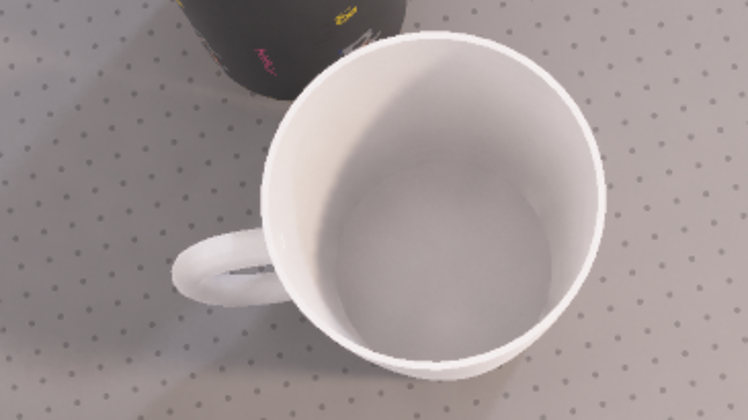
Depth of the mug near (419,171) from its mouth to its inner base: 10.8 cm
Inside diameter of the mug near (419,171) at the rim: 8.4 cm
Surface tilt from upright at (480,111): 4°
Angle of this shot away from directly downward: 13°
